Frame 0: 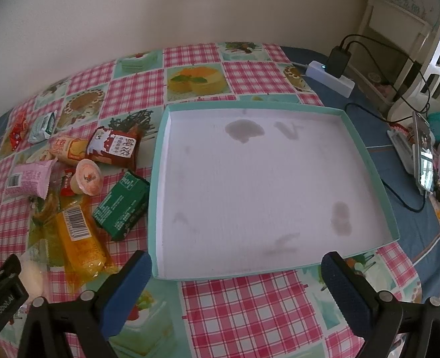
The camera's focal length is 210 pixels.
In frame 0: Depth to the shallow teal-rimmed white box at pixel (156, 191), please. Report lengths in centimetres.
Maybe 20.9cm.
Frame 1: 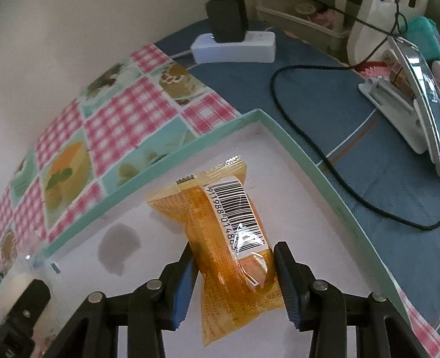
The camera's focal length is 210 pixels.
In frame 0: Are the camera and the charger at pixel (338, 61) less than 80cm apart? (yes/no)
Yes
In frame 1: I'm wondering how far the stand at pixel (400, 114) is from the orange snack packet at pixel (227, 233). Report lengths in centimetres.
Estimated: 23.0cm.
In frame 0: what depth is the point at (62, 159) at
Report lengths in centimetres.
The point at (62, 159) sits about 23.2cm away.
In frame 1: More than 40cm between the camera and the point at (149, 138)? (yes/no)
No
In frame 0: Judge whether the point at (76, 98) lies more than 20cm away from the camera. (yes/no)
Yes
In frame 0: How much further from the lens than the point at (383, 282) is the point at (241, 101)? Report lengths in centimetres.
Looks like 12.0cm.
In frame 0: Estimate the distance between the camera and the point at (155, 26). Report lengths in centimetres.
Maybe 37.7cm.
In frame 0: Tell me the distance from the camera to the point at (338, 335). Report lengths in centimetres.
Roughly 13.3cm from the viewpoint.
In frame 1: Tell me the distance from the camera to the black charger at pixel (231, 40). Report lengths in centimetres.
Approximately 22.2cm.
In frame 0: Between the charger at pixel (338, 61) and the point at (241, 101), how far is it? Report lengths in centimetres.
Best guess: 25.7cm.
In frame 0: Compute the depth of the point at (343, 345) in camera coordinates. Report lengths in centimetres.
The depth is 12.5cm.
